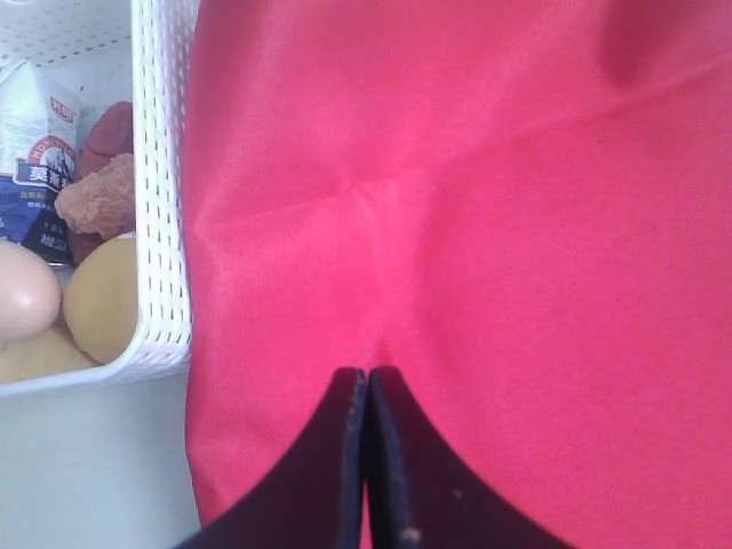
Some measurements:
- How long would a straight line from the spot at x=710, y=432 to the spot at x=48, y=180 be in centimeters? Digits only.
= 31.3
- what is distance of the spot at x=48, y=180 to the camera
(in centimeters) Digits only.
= 28.1
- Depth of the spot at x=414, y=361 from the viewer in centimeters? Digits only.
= 24.9
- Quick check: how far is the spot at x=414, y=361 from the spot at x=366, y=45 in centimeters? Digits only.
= 13.6
